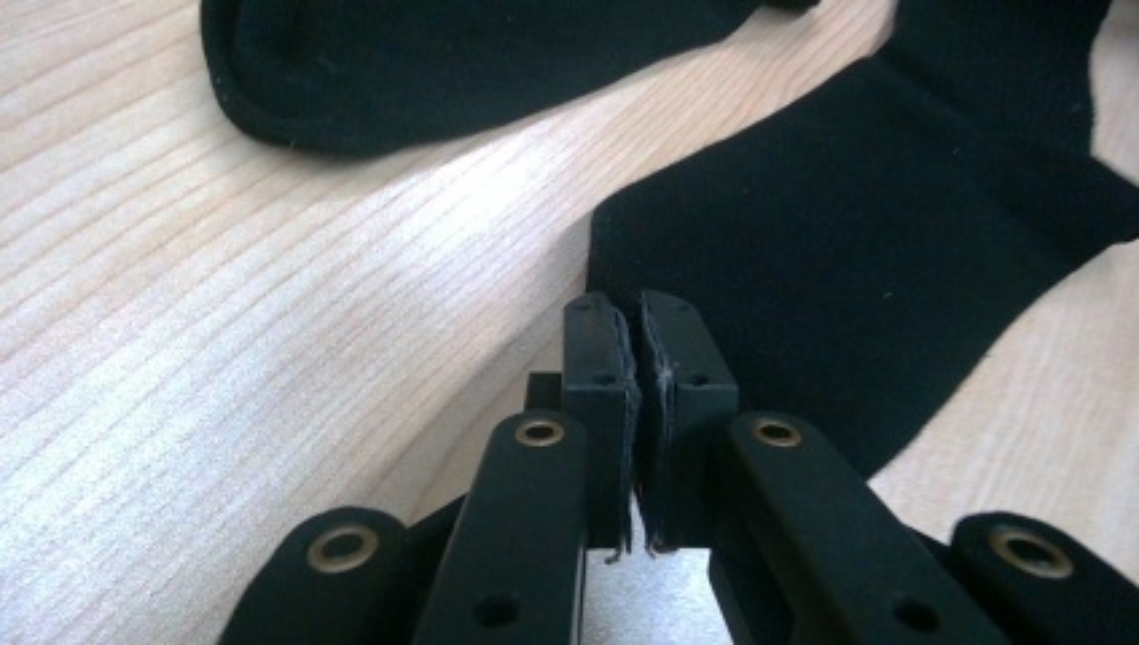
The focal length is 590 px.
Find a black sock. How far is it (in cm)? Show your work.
Position in the image: (860, 235)
Opposite edges: (805, 97), (1009, 321)
Size in pixels = sqrt((1009 - 805)^2 + (321 - 97)^2) = 303 px
True size ≈ 8.1 cm
Depth = focal length * true size / size in pixels = 590 * 8.1 / 303 = 15.8 cm
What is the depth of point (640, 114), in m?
0.15
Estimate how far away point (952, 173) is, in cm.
16.7
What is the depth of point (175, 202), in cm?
11.3
